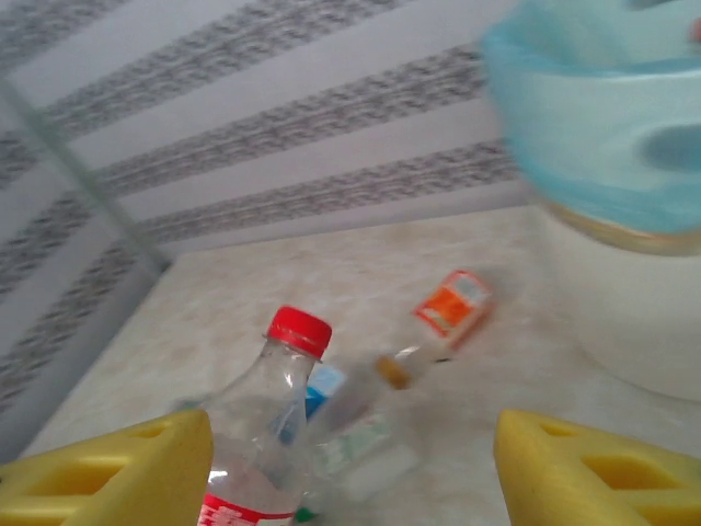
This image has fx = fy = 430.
To reach the red label at (227,510) from the image centre, should the gripper move towards or away from the image's right edge? -> away from
Hand placement for shoving the red label at (227,510) toward the gripper: right or left side of it, from the camera's view? -> left
